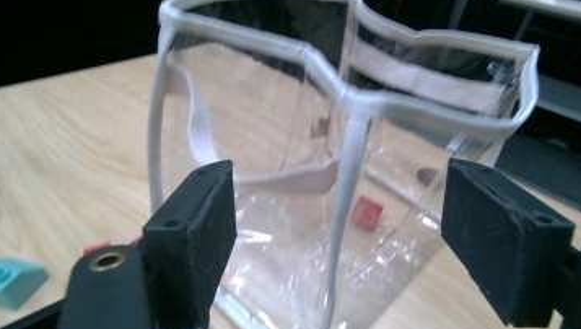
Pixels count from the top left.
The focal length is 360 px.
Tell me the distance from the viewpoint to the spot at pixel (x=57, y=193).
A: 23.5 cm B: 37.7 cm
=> B
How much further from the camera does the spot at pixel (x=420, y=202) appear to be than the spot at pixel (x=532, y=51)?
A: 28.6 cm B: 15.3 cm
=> B
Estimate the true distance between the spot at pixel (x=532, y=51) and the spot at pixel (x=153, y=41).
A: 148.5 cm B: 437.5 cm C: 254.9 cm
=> A
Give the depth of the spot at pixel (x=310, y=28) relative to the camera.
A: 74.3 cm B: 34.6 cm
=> B
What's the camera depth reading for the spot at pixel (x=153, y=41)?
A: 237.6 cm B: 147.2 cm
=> B
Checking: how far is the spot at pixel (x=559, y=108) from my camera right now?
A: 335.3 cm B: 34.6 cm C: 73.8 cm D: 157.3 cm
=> D
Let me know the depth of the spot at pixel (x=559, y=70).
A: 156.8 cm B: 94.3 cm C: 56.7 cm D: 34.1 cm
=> A
